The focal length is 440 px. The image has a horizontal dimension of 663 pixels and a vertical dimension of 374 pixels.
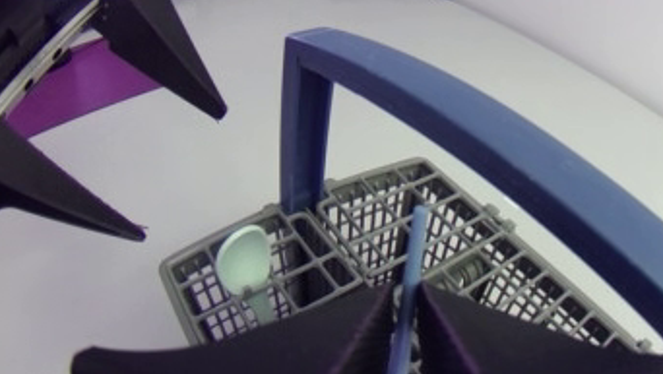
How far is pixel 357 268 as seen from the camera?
0.179m

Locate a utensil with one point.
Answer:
(413, 239)

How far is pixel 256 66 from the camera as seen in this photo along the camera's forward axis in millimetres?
563

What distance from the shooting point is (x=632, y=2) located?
511 mm

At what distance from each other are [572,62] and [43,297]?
77.9cm

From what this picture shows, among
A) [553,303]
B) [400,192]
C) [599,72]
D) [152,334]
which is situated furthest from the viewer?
[599,72]

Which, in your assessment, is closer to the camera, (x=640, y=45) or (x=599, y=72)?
(x=640, y=45)

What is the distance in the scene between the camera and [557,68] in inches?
24.08

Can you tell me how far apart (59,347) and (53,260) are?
86 mm

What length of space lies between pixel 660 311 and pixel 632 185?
44.5cm

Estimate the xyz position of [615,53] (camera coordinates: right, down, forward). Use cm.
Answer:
(44.4, -21.6, 57.2)

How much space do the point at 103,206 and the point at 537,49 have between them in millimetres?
712

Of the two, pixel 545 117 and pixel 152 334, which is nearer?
pixel 152 334

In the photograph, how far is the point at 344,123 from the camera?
0.471 meters

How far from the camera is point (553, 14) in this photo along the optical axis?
648mm

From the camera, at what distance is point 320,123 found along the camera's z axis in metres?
0.167

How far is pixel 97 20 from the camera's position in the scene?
18.9 centimetres

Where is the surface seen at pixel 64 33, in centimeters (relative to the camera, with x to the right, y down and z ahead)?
(-12.4, -6.6, 16.5)
